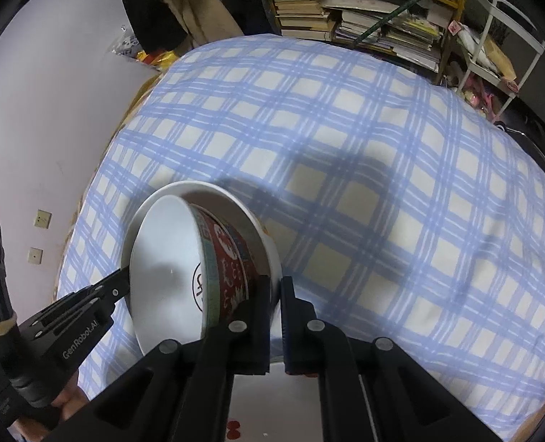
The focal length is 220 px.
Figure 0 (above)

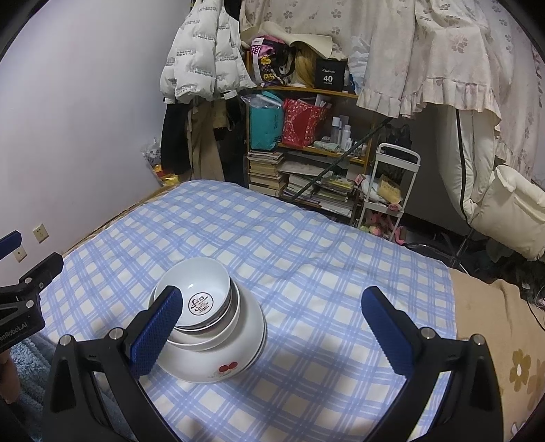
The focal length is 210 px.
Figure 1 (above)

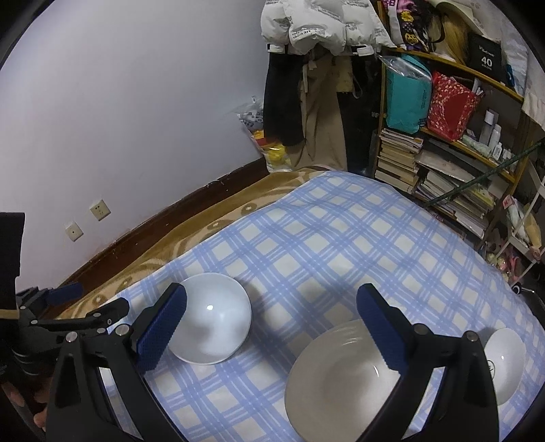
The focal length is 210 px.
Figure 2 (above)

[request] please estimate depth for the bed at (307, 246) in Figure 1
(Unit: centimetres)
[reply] 46.7 centimetres
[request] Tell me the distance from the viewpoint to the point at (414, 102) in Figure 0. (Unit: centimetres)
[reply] 18.2 centimetres
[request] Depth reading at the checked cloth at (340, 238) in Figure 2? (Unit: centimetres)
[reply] 31.1 centimetres
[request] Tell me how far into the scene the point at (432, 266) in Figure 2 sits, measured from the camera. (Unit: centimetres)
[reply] 25.0 centimetres
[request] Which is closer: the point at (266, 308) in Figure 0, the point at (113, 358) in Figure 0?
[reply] the point at (266, 308) in Figure 0
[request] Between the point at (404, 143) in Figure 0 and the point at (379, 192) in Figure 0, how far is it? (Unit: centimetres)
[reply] 6.1 centimetres
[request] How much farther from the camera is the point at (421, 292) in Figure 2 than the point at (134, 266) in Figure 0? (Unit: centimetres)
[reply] 7.5 centimetres
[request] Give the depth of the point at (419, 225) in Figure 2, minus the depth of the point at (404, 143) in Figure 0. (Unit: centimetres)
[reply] 13.0 centimetres
